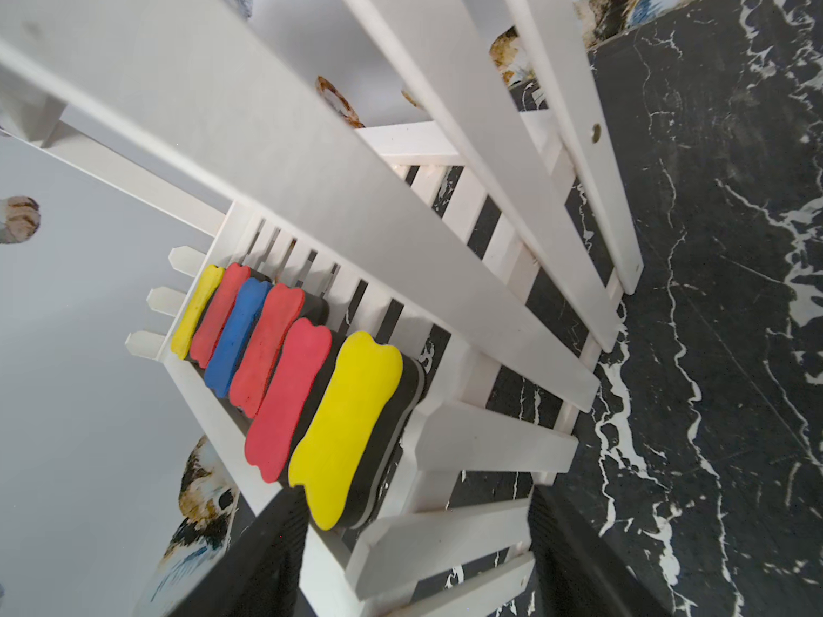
How much left-right adjustment before the fingers are lined up with the yellow eraser @ column 213, row 273 (centimetres)?
Answer: left: 17.8 centimetres
Is the blue eraser @ column 253, row 291 leftward or rightward of the gripper?
Answer: left
Would the yellow eraser @ column 213, row 273 remain out ahead of the end effector after it moves 11 centimetres forward? Yes or no?
Answer: yes
Advance the TCP 30 centimetres along its approach direction: would it remain short of the blue eraser @ column 253, row 291? Yes or no?
Answer: no
